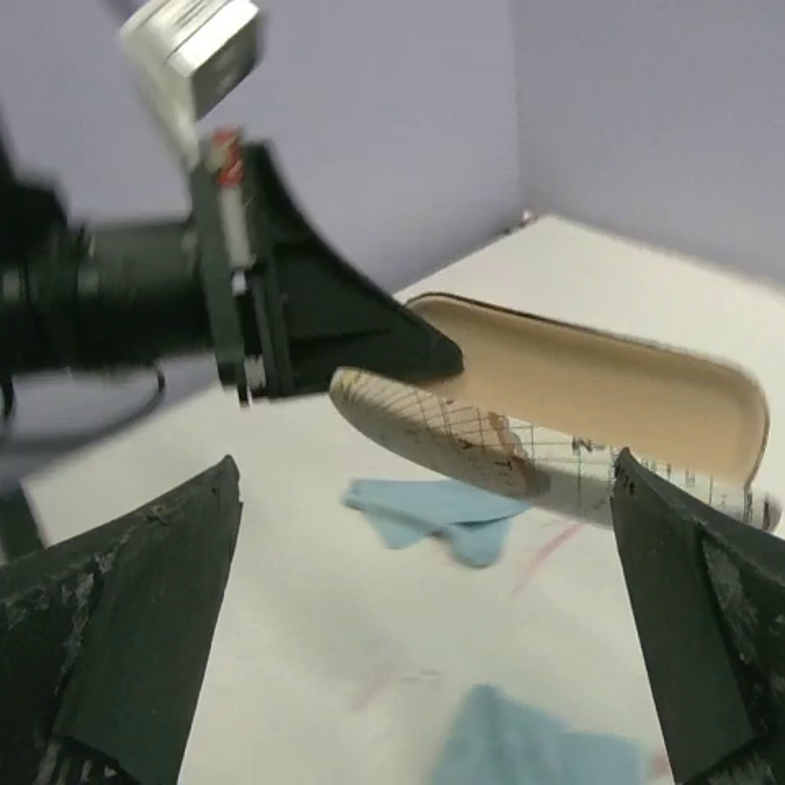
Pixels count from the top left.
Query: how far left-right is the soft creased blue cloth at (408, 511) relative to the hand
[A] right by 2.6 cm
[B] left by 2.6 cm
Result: B
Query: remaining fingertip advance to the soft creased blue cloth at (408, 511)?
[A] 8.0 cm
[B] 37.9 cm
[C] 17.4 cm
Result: C
